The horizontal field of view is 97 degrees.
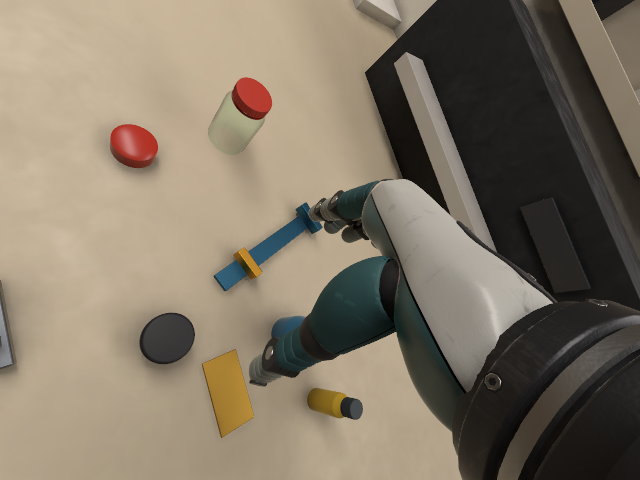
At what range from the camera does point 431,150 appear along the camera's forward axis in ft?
2.265

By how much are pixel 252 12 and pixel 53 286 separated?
2.230 ft

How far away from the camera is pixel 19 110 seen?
0.344 meters

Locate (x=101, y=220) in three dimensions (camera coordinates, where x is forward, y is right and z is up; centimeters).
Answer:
(36.3, -28.2, 2.5)

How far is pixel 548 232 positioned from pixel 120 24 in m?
0.887

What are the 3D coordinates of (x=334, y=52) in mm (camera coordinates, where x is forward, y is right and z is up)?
(813, 42, 541)

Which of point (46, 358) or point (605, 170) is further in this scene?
point (605, 170)

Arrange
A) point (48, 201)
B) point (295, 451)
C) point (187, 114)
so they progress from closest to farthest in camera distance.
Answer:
point (48, 201) → point (295, 451) → point (187, 114)

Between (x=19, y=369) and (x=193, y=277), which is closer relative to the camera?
(x=19, y=369)

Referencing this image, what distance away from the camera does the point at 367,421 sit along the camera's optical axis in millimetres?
527

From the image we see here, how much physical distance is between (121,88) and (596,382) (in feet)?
1.871

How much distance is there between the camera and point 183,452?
0.348 m

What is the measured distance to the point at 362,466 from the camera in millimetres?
494

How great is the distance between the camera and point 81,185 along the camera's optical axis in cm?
36.1

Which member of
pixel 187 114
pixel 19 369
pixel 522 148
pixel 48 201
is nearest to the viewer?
pixel 19 369

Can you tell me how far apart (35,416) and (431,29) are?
1.014 meters

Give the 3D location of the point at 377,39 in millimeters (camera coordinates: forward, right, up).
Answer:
(1010, 206, 719)

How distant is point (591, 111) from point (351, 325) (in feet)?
3.413

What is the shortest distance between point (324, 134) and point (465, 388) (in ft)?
2.241

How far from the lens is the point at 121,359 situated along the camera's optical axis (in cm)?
33.7

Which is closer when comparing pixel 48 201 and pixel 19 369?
pixel 19 369

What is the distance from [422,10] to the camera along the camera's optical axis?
1031mm

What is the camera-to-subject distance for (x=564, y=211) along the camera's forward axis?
1.924 ft
